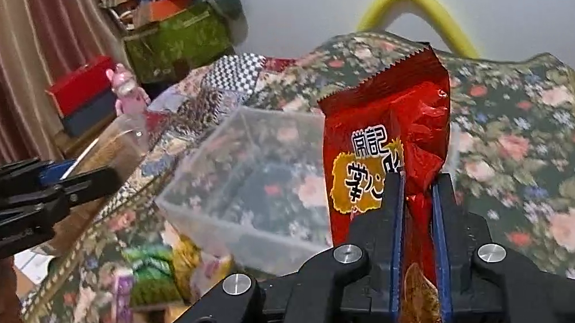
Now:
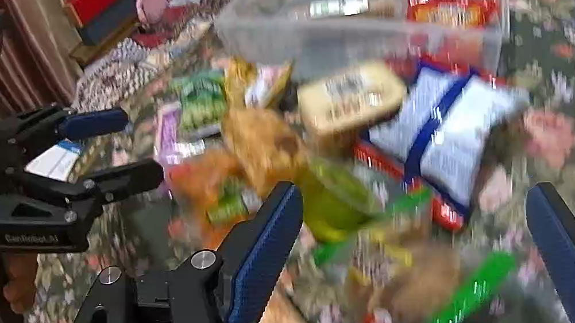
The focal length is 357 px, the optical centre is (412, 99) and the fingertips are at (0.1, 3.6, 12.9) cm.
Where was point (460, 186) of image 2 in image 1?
out of view
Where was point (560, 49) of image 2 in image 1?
[516, 236]
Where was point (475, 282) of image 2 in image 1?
out of view
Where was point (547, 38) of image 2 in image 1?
[504, 219]
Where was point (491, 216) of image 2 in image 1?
out of view
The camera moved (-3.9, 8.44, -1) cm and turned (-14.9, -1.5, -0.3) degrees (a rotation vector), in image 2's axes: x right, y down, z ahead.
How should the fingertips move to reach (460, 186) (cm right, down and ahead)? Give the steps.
Same point in image 1: out of view, so can't triangulate
Depth by eye: about 18.2 cm
Right of the camera: about 2.5 cm
Down from the camera: about 4.6 cm
From the fingertips = (right, down, depth) - fingertips = (2.5, 4.6, 18.2) - (0.1, 3.6, 12.9) = (2.4, 1.0, 5.3) cm
Is that point where the fingertips would close? no
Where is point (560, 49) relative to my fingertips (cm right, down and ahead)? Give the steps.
Same point in image 1: (516, 236)
Lens distortion: too large to triangulate
Depth by eye: about 29.5 cm
Right of the camera: about 13.1 cm
Down from the camera: about -4.5 cm
From the fingertips = (right, down, depth) - fingertips = (13.1, -4.5, 29.5) - (0.1, 3.6, 12.9) = (13.0, -8.1, 16.6) cm
Is that point where the fingertips would close? no
